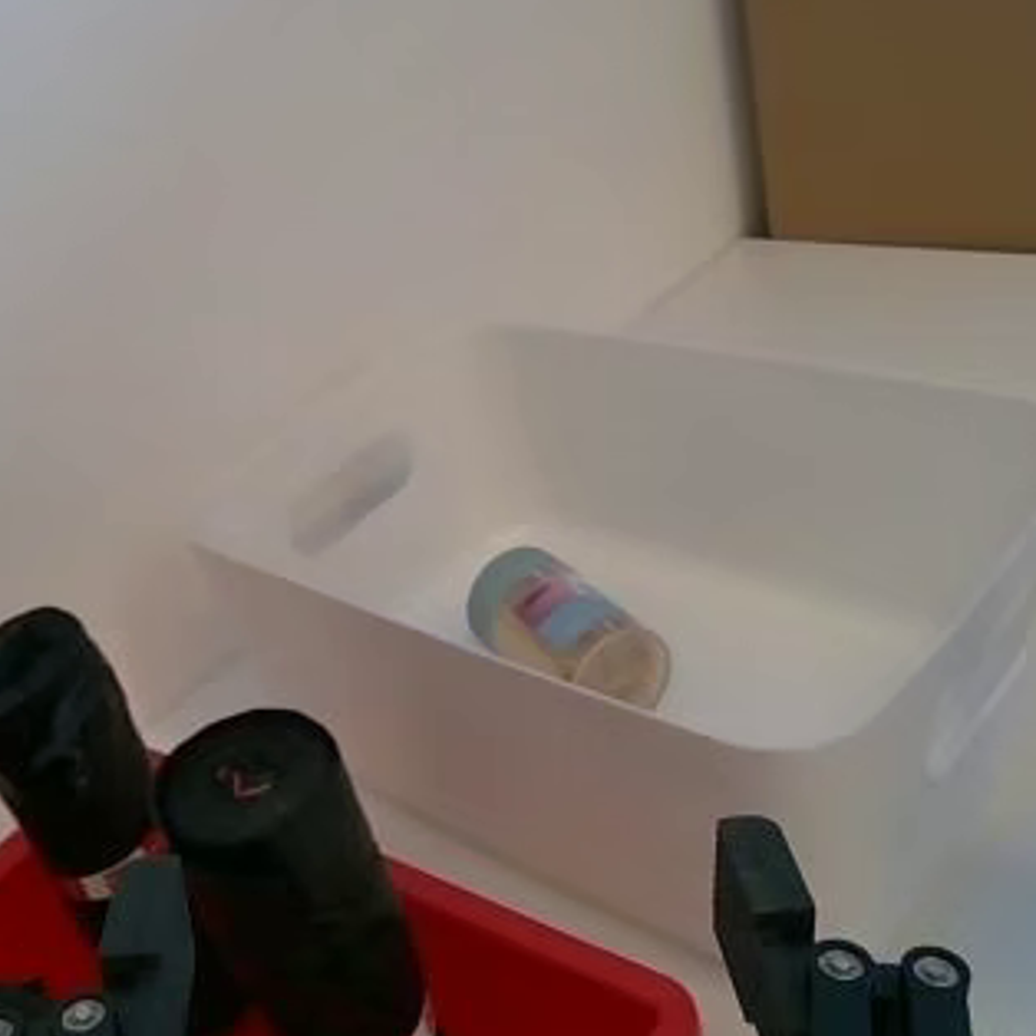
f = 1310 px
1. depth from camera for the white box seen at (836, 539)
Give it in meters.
About 0.53 m
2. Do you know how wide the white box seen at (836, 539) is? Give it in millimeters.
About 289 mm
